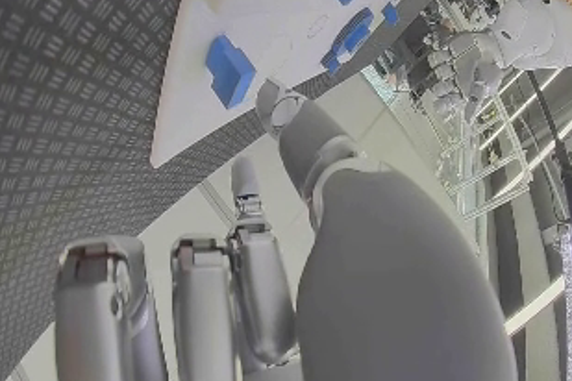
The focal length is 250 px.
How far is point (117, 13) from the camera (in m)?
0.06
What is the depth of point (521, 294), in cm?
205.2
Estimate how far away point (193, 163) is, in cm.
24.3
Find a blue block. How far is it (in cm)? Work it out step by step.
Location: (230, 67)
Edges: (211, 87), (244, 54)
Size in the image = √((244 - 211)² + (87 - 54)²) = 47 px
Actual size ≈ 2.2 cm
Distance = focal length · actual size / size in the image = 250 · 2.2 / 47 = 11.7 cm
